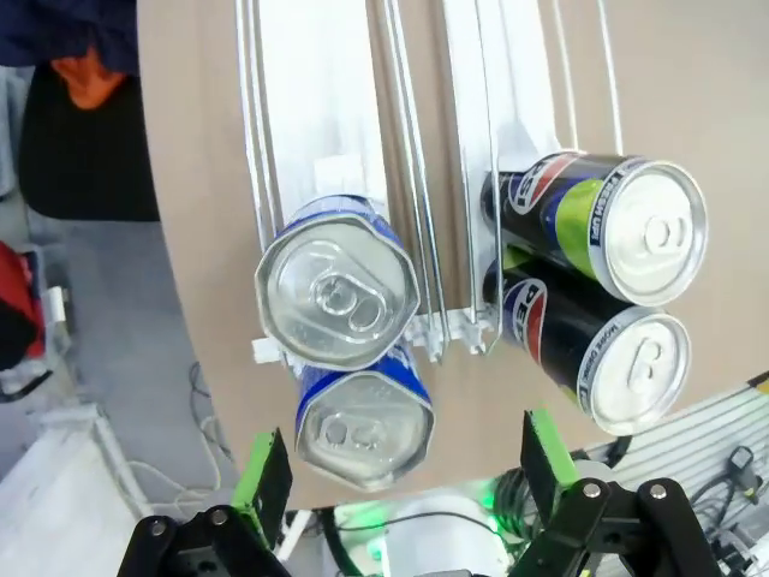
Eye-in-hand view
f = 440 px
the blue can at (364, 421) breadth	5 cm
